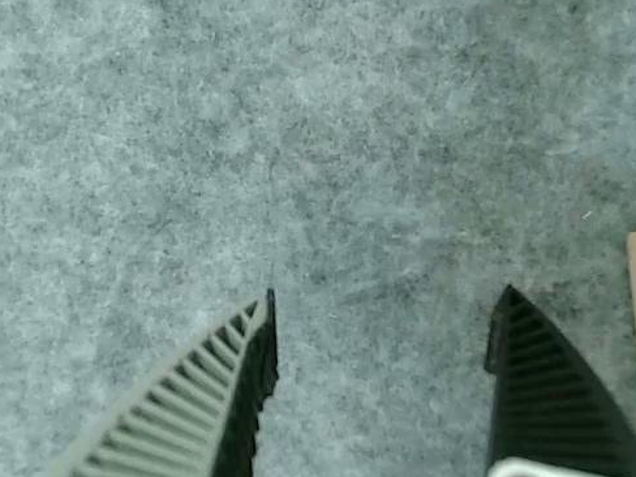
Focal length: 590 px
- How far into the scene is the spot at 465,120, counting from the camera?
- 15.2 cm
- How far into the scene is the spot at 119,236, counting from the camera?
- 15.1 cm
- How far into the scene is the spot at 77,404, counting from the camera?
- 15.4 cm
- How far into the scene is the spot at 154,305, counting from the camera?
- 15.2 cm
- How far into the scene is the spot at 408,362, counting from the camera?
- 15.3 cm
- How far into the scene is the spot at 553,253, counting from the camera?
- 15.2 cm
